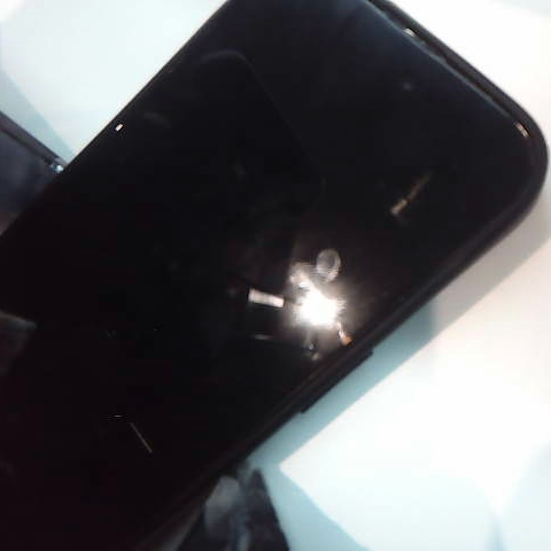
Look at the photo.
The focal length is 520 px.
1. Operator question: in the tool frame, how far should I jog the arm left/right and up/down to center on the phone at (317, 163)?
1.4 centimetres right, 4.8 centimetres up
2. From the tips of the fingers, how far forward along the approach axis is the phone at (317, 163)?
3.3 centimetres
